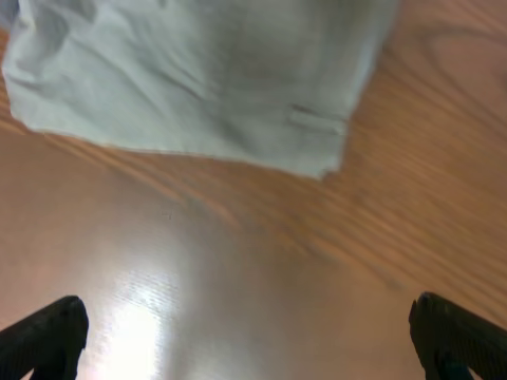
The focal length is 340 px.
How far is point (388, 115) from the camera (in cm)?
34.8
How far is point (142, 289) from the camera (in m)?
0.335
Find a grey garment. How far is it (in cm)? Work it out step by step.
Location: (224, 79)
Endpoints: (7, 88), (361, 88)
Size in the image = 361 - 7 = 354 px
Actual size ~ 28.5 cm
Depth = focal length * actual size / size in the image = 340 * 28.5 / 354 = 27.4 cm
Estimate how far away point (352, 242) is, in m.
0.352
